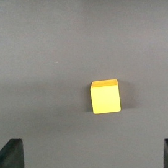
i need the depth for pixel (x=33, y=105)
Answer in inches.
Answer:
19.9
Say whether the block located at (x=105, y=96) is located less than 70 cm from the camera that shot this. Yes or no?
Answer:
yes
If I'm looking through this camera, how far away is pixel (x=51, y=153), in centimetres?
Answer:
52.8
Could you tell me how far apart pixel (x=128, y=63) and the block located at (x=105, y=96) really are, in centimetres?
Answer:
8.6
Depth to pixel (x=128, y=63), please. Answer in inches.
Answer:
18.3
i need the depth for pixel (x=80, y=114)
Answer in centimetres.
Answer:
50.1
